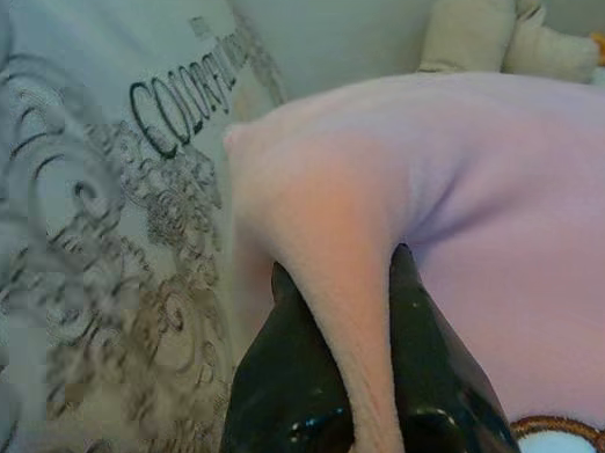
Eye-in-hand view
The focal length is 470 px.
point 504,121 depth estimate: 13 cm
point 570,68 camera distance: 106 cm
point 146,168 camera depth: 28 cm
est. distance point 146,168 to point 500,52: 103 cm
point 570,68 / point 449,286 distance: 118 cm
